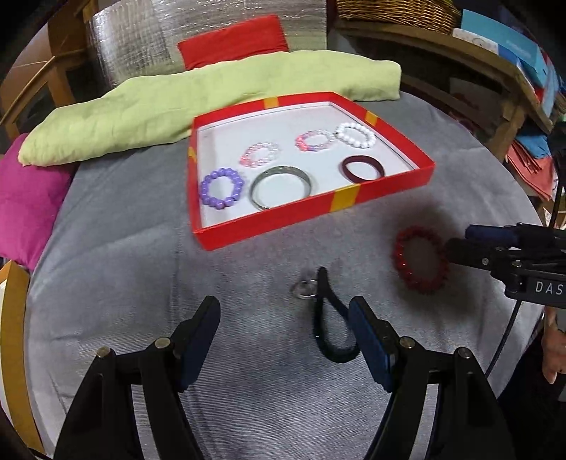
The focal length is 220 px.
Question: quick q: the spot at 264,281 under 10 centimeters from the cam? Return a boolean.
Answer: false

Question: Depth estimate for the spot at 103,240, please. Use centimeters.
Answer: 21

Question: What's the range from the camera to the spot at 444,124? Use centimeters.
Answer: 34

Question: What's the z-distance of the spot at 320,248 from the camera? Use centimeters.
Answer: 18

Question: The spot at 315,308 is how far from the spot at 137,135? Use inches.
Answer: 15

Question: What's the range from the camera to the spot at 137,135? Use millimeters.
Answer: 282

